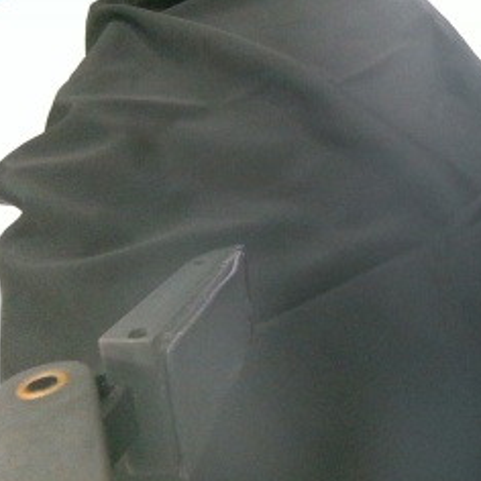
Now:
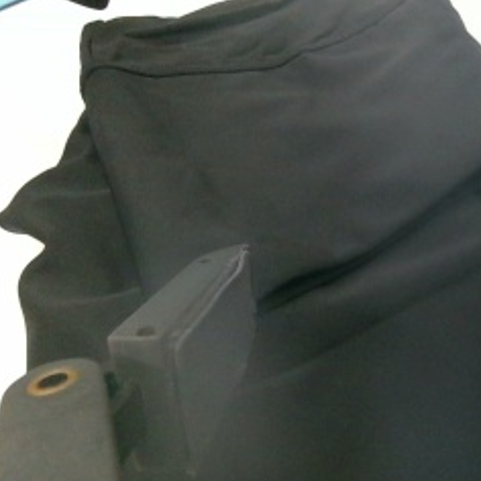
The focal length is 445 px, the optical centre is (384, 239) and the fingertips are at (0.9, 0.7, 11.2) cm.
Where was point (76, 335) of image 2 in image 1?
[48, 297]
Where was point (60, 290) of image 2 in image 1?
[37, 253]
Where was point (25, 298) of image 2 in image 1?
[1, 261]
